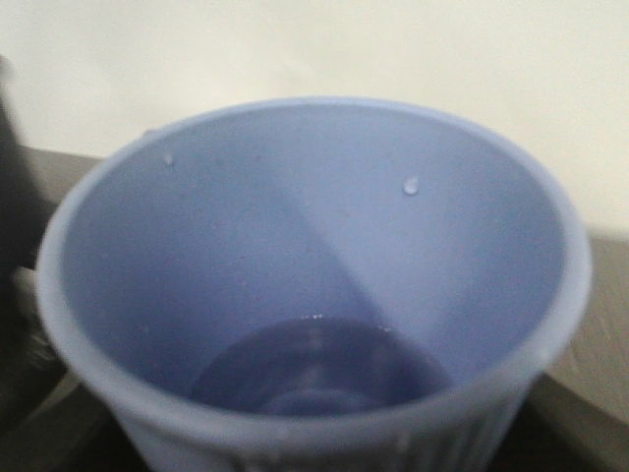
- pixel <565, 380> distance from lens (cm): 26.0
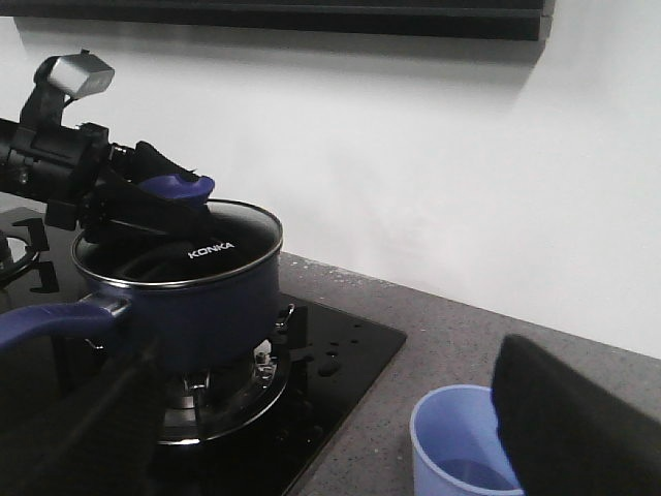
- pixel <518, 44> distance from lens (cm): 48.5
